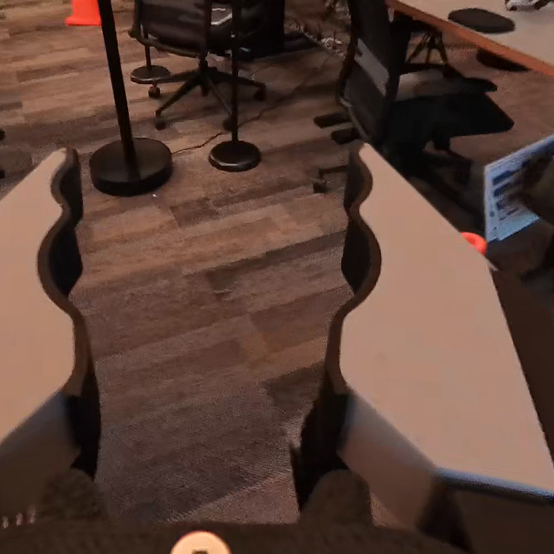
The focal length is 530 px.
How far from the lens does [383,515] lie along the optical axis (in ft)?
0.253

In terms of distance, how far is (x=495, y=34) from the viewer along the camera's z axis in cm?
149.7

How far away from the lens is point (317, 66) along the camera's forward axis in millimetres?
3267

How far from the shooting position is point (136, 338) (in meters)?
1.674

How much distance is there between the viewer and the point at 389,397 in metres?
0.075

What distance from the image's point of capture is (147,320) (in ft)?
5.693

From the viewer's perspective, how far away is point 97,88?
9.796ft

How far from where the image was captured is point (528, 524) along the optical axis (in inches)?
2.58
